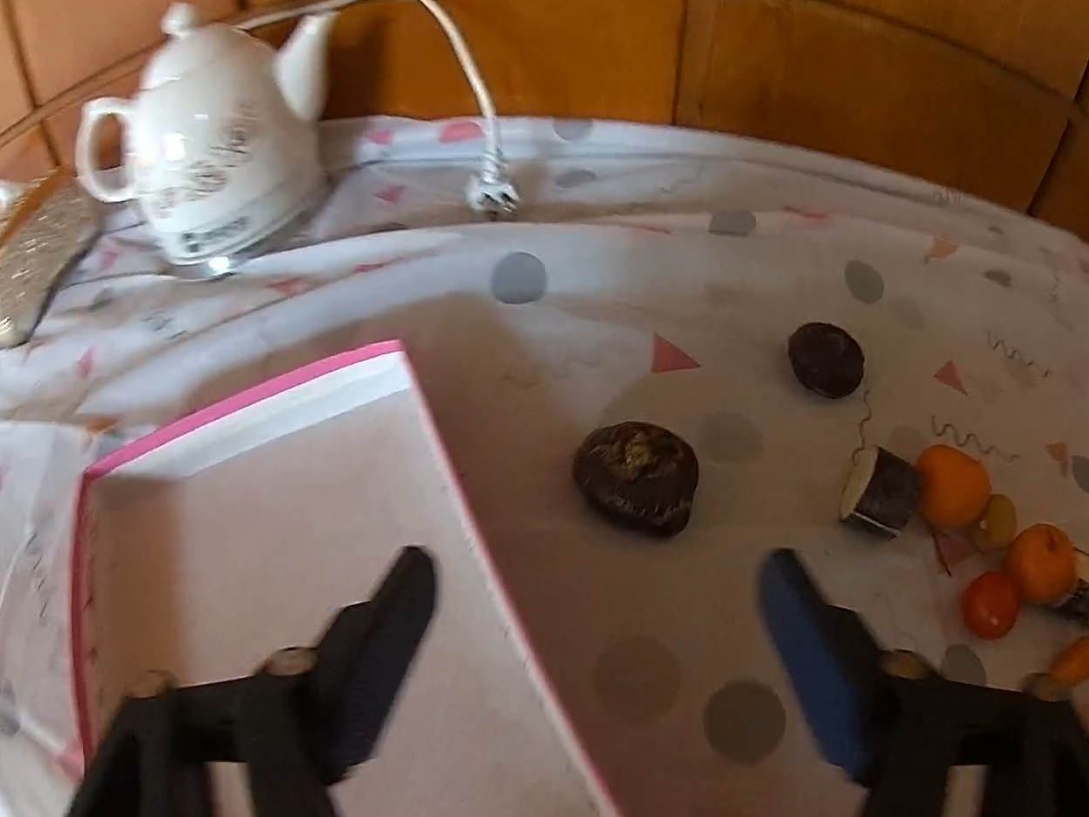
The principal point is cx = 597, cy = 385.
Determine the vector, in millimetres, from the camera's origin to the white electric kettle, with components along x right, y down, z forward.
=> (-240, -174, 242)
